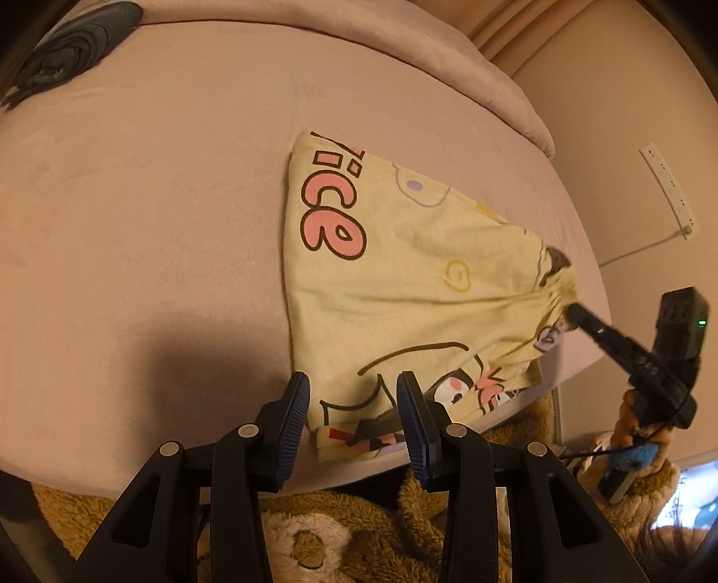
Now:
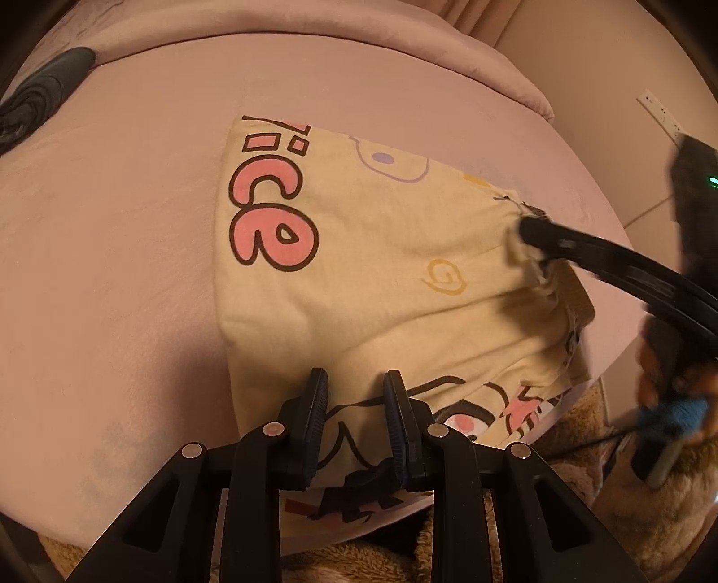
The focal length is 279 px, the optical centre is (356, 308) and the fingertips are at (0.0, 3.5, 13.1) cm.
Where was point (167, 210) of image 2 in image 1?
[240, 193]
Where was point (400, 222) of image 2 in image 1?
[421, 236]
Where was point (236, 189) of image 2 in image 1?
[307, 192]
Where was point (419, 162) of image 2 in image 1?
[441, 189]
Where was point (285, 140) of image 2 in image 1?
[346, 161]
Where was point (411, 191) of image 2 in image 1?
[432, 213]
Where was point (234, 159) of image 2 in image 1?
[306, 168]
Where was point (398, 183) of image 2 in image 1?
[423, 208]
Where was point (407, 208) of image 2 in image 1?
[429, 225]
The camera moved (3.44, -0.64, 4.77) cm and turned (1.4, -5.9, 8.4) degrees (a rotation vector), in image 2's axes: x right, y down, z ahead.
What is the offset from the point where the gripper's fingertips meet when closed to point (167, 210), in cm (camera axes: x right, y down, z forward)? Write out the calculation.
In image 1: (240, 193)
Lens distortion: too large to triangulate
Depth by eye ≈ 12.0 cm
Right of the camera ≈ -10.4 cm
Down from the camera ≈ -5.4 cm
Offset = (right, down, depth) - fingertips = (-10.4, -5.4, 12.0) - (0.0, 3.5, 13.1) = (-10.4, -8.9, -1.1) cm
Between the fingers? no
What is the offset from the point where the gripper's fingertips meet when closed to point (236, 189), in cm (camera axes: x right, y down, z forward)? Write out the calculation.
In image 1: (307, 192)
Lens distortion: too large to triangulate
Depth by eye ≈ 13.0 cm
Right of the camera ≈ -6.5 cm
Down from the camera ≈ -6.4 cm
Offset = (right, down, depth) - fingertips = (-6.5, -6.4, 13.0) - (0.0, 3.5, 13.1) = (-6.5, -9.9, -0.1) cm
Between the fingers? no
